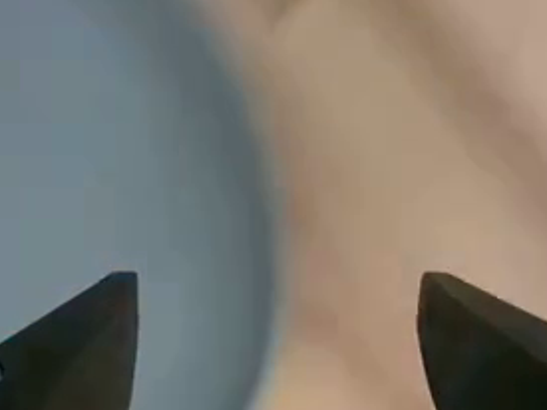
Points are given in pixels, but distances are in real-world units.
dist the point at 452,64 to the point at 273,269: 88 millimetres
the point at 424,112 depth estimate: 210 millimetres
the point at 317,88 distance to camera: 211 millimetres
